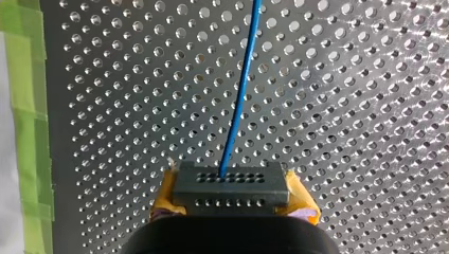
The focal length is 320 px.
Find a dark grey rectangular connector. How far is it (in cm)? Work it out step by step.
Pixel: (251, 191)
Edges: (174, 188), (287, 188)
Apparent size = 287 - 174 = 113 px
Actual size ≈ 4.1 cm
Distance = focal length · actual size / apparent size = 320 · 4.1 / 113 = 11.6 cm
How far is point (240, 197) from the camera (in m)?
0.114
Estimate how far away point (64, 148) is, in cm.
36.3
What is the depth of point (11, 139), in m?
0.367
